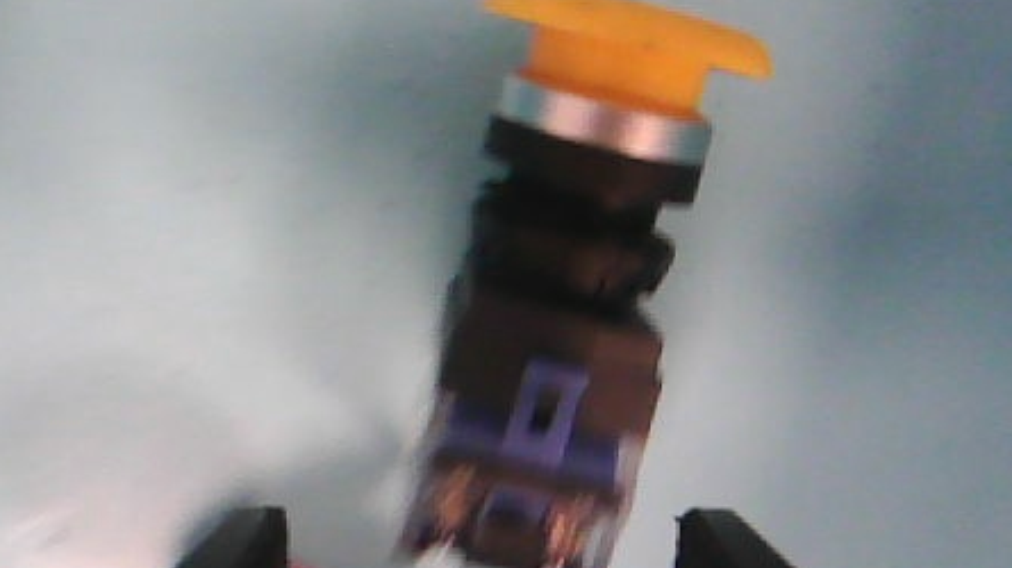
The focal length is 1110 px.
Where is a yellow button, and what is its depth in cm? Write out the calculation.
Pixel: (617, 51)
Opposite edges: (610, 100), (636, 1)
Size in the image = √((636 - 610)² + (100 - 1)²) = 102 px
Real size ≈ 1.2 cm
Depth = focal length × real size / size in the image = 1110 × 1.2 / 102 = 13.1 cm
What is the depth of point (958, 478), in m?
0.198
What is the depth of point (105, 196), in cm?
18.4
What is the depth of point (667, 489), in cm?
19.7
